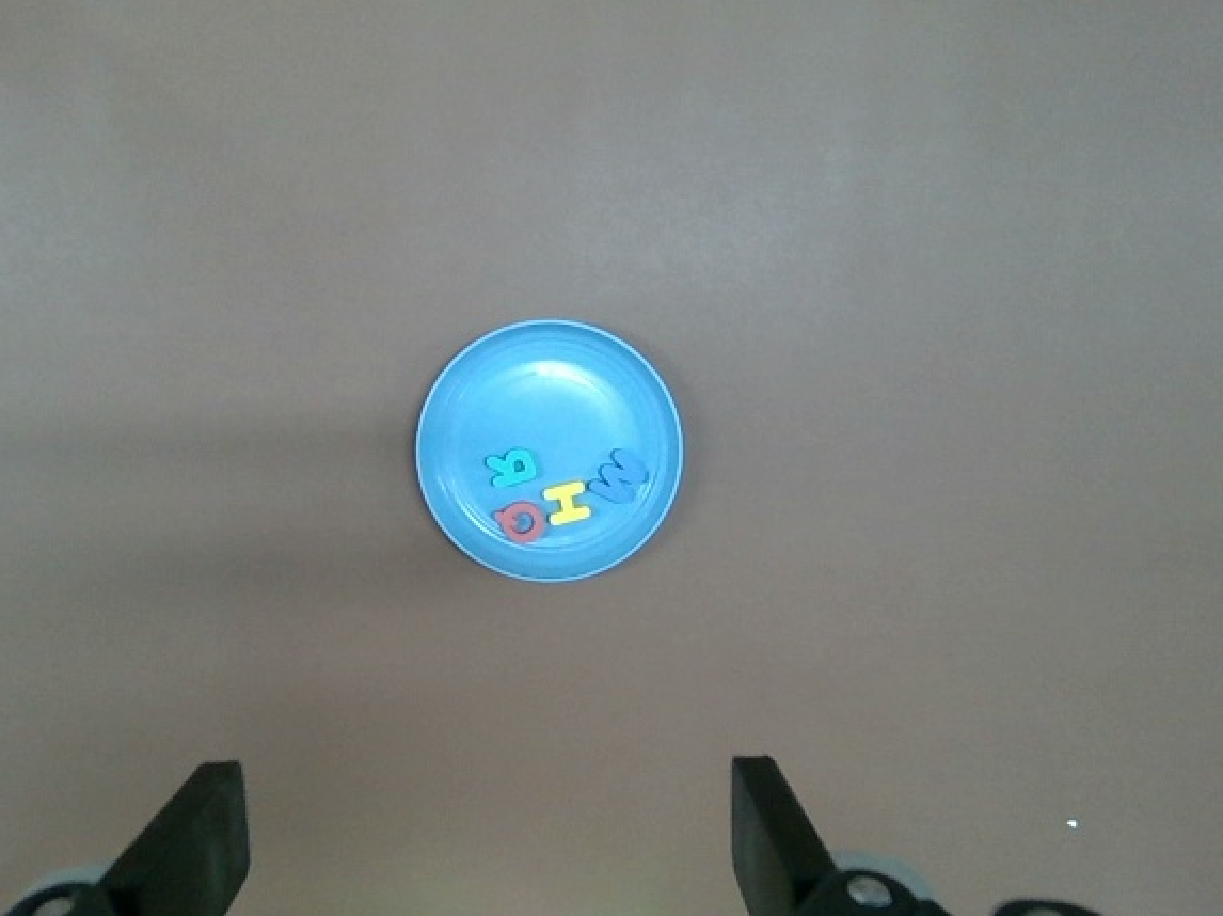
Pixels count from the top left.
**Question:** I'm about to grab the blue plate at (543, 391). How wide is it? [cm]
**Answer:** Approx. 20.0 centimeters

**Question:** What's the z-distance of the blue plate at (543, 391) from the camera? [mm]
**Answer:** Approx. 622 millimeters

